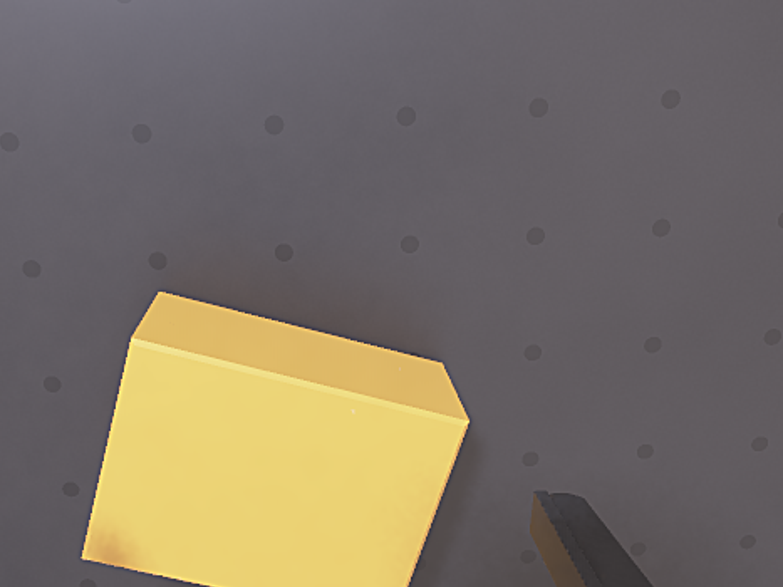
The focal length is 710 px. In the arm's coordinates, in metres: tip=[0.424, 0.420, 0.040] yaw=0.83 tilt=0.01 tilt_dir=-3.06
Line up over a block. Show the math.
Block: pixel (274, 460)
Spot straight below the gripper: (250, 312)
Gap right in the picture ≈ 0.007 m
Gap up in the picture ≈ -0.019 m
Picture right, in the arm's axes = (cos(yaw), sin(yaw)) = (cos(0.83), sin(0.83)) = (0.675, 0.738)
Picture up, in the arm's axes = (-sin(yaw), cos(yaw)) = (-0.738, 0.675)
Move = gap right × picture right + gap up × picture up = 0.007 × (0.675, 0.738) + (-0.019) × (-0.738, 0.675) = (0.019, -0.008) m
Goal = tip + move = (0.424, 0.420) + (0.019, -0.008) = (0.443, 0.412) m
Length of the move = √(0.019² + (-0.008)²) = 0.021 m
Already lined up (within 0.02 m)? 0.021 ≥ 0.02, so no
